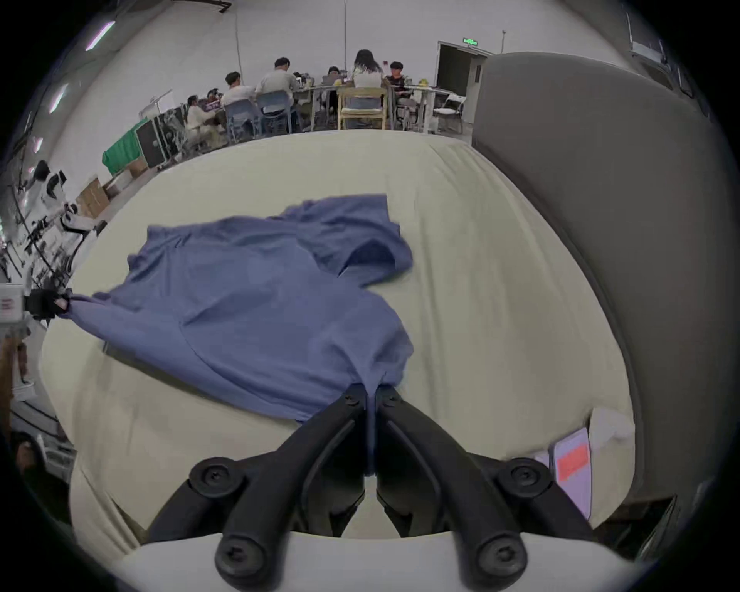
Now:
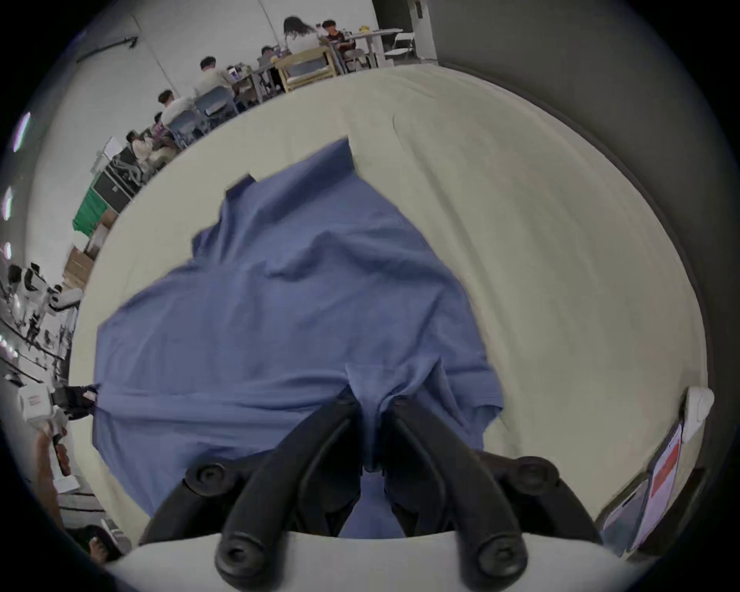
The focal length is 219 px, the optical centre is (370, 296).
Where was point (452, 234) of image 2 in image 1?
[422, 266]
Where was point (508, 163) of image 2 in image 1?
[474, 236]
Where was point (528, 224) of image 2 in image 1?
[468, 270]
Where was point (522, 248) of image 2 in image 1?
[459, 281]
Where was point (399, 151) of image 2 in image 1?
[410, 214]
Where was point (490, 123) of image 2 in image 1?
[477, 207]
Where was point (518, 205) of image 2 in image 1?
[467, 260]
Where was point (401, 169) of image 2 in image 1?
[407, 226]
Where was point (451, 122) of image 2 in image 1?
[451, 202]
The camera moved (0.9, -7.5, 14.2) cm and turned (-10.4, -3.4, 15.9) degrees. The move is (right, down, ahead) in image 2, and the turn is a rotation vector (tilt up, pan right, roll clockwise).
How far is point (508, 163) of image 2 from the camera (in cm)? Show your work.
Same point in image 1: (474, 236)
Lens distortion: too large to triangulate
Estimated depth ≈ 18.9 cm
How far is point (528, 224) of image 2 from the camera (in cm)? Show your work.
Same point in image 1: (468, 270)
Lens distortion: too large to triangulate
Estimated depth ≈ 15.3 cm
